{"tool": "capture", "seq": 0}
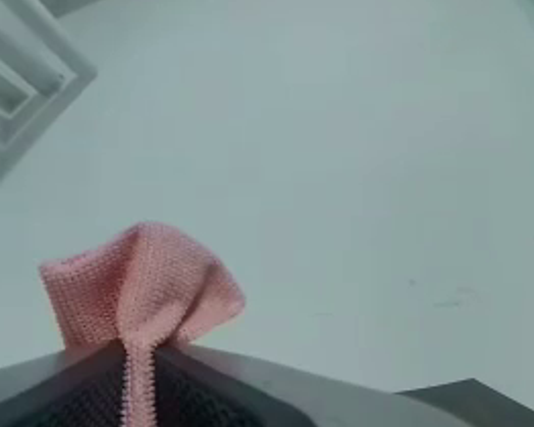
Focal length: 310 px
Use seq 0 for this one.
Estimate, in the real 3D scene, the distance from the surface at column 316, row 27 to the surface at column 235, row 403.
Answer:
The real-world distance between the surface at column 316, row 27 and the surface at column 235, row 403 is approximately 1386 mm.
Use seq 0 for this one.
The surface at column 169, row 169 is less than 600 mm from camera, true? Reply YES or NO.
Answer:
NO
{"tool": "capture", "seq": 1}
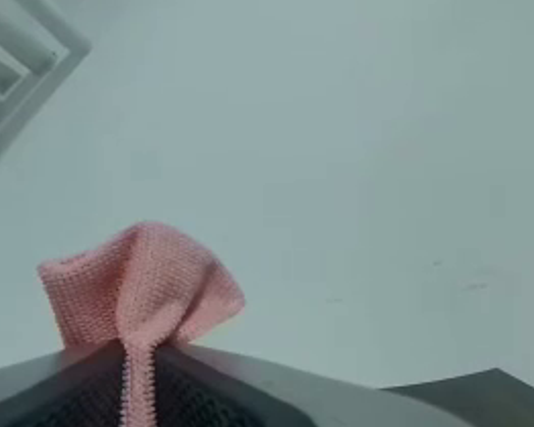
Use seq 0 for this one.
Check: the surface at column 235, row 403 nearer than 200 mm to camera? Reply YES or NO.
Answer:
YES
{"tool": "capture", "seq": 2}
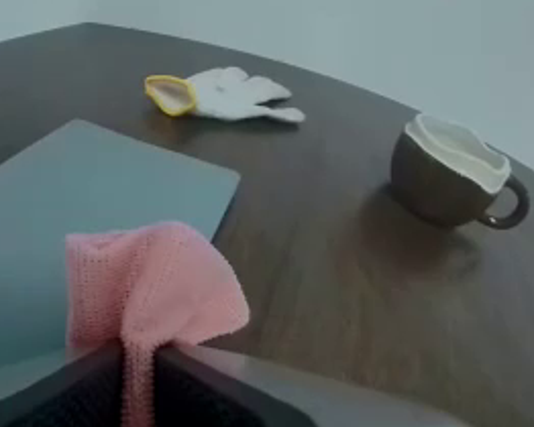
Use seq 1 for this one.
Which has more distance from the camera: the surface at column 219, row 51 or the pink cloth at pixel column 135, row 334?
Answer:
Of the pink cloth at pixel column 135, row 334 and the surface at column 219, row 51, the one farther from the camera is the surface at column 219, row 51.
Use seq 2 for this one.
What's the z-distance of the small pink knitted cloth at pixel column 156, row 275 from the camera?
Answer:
The small pink knitted cloth at pixel column 156, row 275 appears at a camera distance of 107 mm.
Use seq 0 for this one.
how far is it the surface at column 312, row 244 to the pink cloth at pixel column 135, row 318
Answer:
The 3D distance between the surface at column 312, row 244 and the pink cloth at pixel column 135, row 318 comes to 946 mm.
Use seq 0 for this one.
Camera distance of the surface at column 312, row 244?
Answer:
The depth of the surface at column 312, row 244 is 1024 mm.
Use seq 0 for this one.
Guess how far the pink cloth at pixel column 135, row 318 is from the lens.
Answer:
Seen from the camera, the pink cloth at pixel column 135, row 318 lies at a depth of 98 mm.
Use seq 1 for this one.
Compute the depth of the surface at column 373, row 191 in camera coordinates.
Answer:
Seen from the camera, the surface at column 373, row 191 lies at a depth of 948 mm.
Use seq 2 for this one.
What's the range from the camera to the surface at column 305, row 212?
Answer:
The estimated depth of the surface at column 305, row 212 from the camera is 245 mm.
